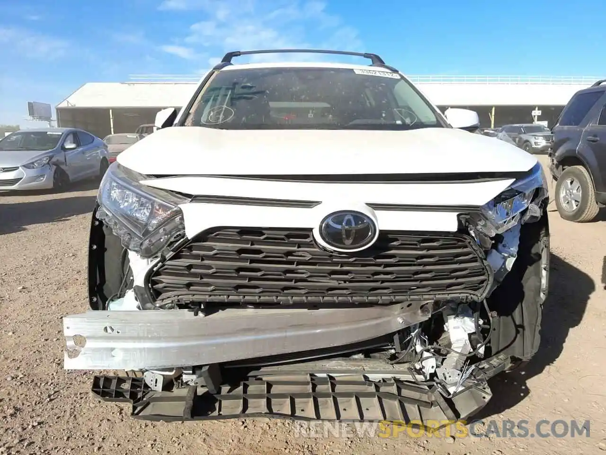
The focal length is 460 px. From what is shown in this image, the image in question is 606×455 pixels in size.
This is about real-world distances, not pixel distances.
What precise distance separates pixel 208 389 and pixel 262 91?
200 centimetres

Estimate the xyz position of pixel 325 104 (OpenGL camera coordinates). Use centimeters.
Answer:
(15, 83, -316)

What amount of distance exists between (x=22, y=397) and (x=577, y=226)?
691 cm

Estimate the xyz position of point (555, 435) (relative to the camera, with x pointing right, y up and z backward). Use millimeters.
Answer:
(1267, -1043, -2334)

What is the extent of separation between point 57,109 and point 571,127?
35.5 meters

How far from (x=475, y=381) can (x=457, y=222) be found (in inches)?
31.6

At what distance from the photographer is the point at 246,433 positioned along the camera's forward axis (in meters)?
2.33

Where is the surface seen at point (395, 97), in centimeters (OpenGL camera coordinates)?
(66, 93, -333)

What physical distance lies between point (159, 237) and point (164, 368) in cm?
54

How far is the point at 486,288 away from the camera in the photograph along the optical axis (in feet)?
6.31

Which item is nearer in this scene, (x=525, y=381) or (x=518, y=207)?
(x=518, y=207)

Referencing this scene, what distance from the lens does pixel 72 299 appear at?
391cm

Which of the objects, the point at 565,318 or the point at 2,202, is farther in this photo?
the point at 2,202

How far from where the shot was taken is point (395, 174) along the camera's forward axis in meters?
1.89

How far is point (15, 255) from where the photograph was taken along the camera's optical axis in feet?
17.5

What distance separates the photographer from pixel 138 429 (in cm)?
235

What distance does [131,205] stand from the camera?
1906 millimetres

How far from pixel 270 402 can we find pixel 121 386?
69cm

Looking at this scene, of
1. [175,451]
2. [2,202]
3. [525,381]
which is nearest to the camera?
[175,451]

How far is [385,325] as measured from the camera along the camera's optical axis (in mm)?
1993

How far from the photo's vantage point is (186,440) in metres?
2.28

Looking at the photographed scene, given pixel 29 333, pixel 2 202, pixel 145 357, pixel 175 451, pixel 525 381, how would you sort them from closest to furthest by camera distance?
pixel 145 357 < pixel 175 451 < pixel 525 381 < pixel 29 333 < pixel 2 202

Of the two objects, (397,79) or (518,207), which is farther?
(397,79)
